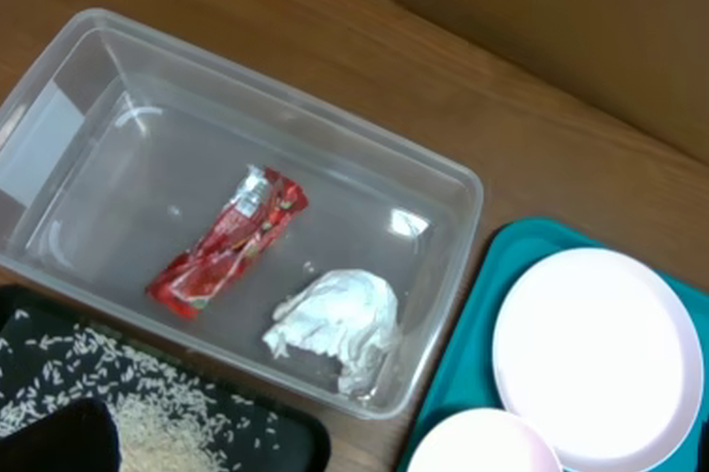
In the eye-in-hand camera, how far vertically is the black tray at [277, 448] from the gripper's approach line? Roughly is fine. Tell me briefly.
Go 29 cm down.

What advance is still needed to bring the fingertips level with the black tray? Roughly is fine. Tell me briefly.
About 27 cm along the axis.

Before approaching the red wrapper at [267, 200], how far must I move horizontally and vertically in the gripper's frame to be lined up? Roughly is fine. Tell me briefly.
You'd move 11 cm to the left and 13 cm down.

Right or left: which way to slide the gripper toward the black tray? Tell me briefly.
Left, I think.

